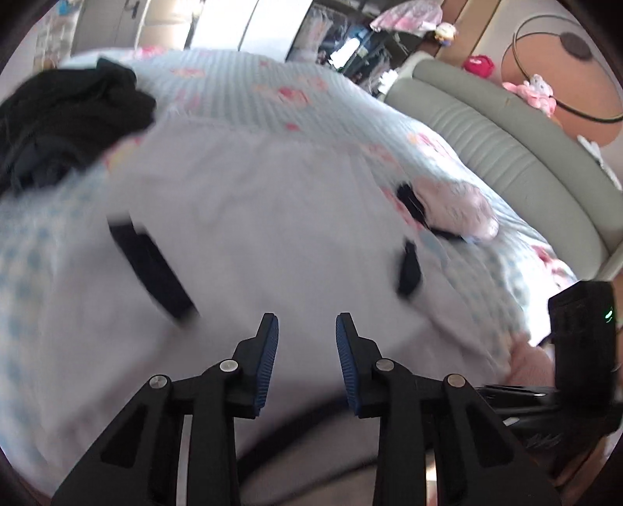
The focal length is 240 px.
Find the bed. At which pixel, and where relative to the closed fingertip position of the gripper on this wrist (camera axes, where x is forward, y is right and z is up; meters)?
(241, 74), offset (0.492, -0.217, 0.667)

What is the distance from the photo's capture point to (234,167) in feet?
0.95

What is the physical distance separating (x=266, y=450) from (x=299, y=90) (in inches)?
37.00

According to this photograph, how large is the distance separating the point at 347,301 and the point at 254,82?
2.508 ft

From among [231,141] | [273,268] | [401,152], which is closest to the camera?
[273,268]

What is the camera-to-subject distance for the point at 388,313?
209mm

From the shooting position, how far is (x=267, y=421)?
0.402ft

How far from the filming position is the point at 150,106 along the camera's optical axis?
260 mm

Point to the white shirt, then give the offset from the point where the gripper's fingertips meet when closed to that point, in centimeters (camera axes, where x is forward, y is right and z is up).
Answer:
(253, 218), offset (10.7, -5.2, 7.6)

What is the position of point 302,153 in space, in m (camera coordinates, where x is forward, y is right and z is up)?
(0.390, -0.005, 0.185)

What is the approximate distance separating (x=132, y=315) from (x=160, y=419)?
0.368ft

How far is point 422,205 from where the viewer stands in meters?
0.39

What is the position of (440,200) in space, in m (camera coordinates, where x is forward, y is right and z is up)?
(0.389, 0.253, 0.110)

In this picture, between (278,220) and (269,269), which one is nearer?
(269,269)

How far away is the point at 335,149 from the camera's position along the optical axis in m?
0.45

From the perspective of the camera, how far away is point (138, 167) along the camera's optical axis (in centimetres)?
22.4

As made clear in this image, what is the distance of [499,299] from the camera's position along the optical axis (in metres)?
0.30

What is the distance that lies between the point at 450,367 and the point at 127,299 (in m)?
0.29

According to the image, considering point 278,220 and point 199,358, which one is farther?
point 278,220
